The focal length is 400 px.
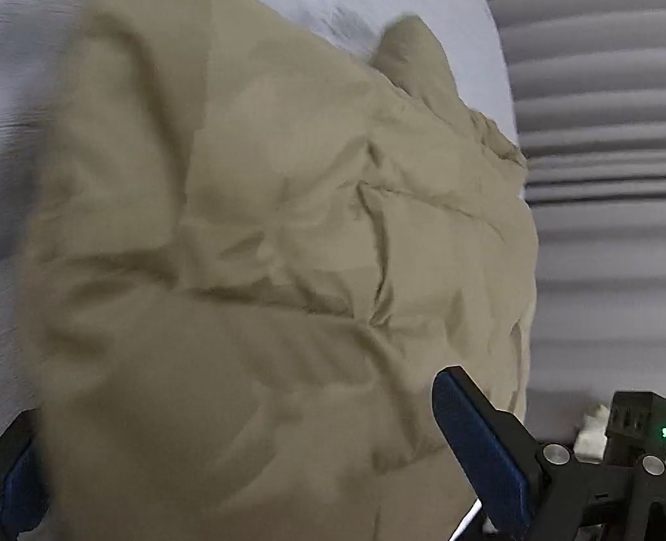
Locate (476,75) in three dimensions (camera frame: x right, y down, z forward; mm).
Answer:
(235, -296, 547)

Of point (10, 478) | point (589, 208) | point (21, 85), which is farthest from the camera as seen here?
point (589, 208)

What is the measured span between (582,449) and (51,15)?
121.7 cm

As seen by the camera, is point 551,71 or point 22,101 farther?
point 551,71

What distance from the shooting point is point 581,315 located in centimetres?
94.2

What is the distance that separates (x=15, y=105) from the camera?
7.4 cm

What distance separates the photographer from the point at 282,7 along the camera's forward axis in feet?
0.567

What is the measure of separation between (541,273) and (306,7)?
1.008 meters

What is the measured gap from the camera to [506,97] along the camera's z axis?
70.8 centimetres

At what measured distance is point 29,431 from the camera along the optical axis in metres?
0.064

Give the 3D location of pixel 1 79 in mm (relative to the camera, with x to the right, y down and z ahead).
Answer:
(-84, -51, 69)

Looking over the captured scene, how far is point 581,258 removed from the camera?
3.042 feet

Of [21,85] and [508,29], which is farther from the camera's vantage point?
[508,29]

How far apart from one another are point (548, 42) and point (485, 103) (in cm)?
72.0

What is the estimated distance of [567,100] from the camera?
3.069 feet

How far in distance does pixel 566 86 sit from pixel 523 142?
9.15 inches

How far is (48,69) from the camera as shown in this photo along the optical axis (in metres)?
0.082

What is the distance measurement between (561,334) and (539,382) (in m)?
0.152

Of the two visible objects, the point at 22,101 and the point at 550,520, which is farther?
the point at 22,101

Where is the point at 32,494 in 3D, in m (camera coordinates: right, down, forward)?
(-0.059, 0.048, 0.056)

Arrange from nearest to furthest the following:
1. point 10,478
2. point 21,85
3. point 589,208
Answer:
point 10,478 < point 21,85 < point 589,208

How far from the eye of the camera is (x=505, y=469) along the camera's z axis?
7.2cm

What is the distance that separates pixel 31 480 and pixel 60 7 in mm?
131
